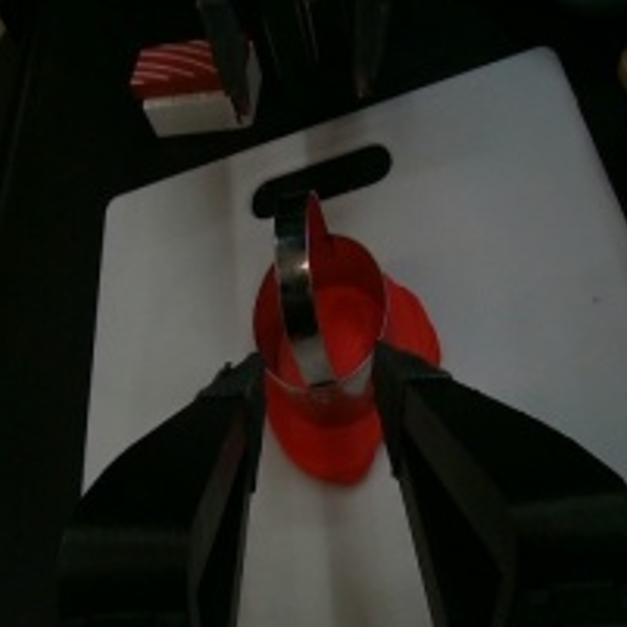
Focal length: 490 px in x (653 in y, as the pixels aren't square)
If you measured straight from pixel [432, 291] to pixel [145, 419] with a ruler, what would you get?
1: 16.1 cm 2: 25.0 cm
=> 1
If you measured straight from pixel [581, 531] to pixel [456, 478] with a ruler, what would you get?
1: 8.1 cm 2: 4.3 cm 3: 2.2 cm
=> 3
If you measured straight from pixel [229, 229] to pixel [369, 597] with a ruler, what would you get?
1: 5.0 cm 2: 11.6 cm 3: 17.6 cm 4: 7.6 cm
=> 3
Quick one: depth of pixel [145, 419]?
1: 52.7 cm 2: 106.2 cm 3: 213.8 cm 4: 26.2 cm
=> 4
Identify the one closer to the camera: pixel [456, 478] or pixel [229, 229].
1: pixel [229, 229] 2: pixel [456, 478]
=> 2
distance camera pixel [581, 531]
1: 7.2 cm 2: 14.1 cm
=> 1
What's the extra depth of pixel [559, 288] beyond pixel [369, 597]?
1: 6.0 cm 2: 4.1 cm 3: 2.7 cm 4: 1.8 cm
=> 2
